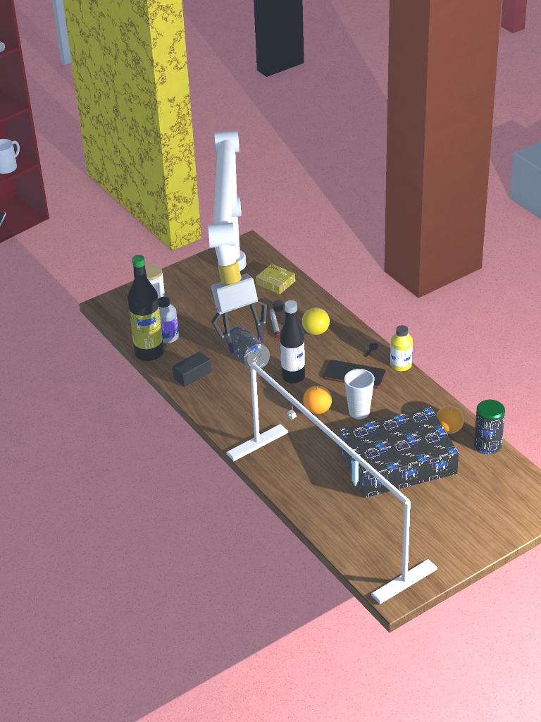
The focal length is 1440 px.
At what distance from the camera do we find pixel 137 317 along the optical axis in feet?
11.91

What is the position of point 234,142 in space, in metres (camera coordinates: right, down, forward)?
(-0.091, -0.552, 3.626)

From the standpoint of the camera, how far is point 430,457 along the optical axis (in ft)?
10.87

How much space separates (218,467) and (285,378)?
83.3cm

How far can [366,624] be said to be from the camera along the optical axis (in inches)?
154.06

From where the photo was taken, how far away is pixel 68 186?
5.61 metres

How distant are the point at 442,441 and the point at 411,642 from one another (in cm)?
76.2

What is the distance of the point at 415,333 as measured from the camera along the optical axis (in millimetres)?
4847

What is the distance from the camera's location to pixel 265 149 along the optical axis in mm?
5762

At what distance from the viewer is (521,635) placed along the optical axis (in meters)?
3.87

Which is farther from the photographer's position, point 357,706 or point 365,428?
point 357,706

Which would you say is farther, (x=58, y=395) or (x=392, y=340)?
(x=58, y=395)

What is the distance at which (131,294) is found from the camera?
141.94 inches

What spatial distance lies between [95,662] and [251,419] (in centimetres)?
84.4

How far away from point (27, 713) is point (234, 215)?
141.9 cm

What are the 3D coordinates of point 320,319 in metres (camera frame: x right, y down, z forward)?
(0.129, -0.107, 3.733)

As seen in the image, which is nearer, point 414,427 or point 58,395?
point 414,427
